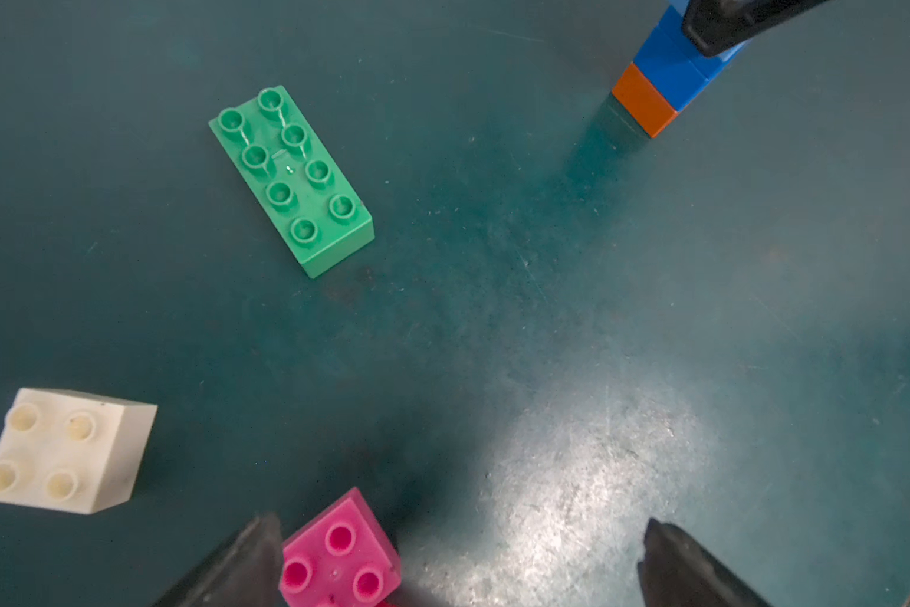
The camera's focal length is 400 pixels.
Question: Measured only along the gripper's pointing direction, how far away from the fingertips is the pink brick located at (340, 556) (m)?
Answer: 0.019 m

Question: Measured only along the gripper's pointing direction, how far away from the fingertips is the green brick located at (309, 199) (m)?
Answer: 0.089 m

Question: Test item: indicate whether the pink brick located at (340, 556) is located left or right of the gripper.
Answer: Left

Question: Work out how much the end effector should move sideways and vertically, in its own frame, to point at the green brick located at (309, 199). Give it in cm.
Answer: 5.8 cm to the left and 6.0 cm up

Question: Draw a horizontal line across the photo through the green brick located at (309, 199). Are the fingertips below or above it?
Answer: Below

